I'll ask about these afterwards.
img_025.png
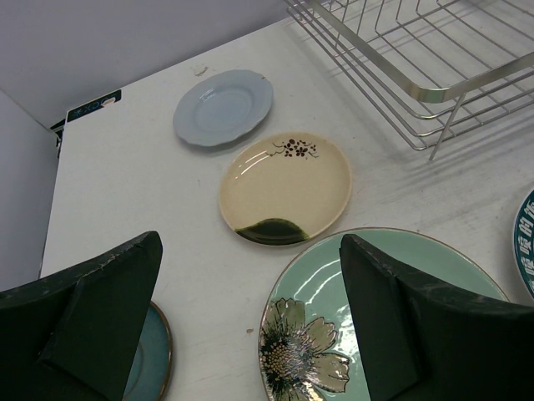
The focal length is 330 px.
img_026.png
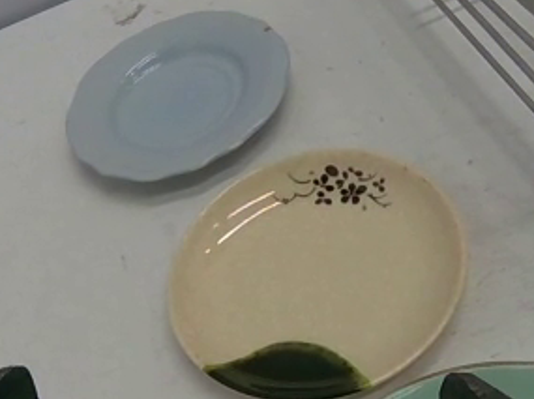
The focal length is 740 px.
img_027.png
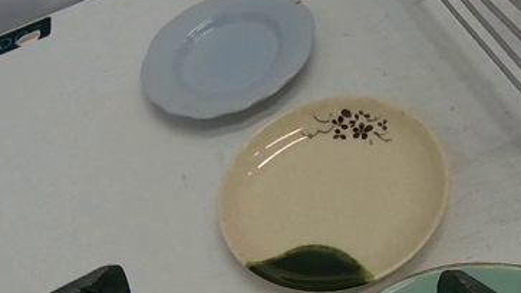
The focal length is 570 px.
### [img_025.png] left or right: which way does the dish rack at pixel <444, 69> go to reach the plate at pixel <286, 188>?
Left

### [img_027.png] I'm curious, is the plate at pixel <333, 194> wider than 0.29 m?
No

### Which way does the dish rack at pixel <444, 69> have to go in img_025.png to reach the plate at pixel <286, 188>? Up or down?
Down

